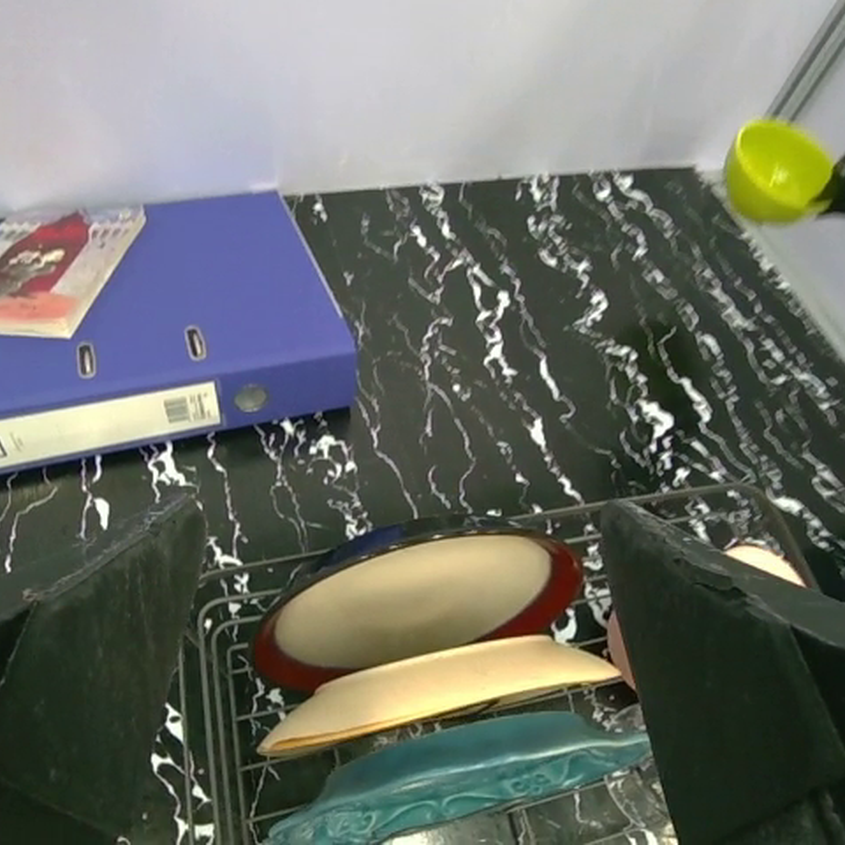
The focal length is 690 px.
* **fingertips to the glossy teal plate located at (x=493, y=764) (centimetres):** 17
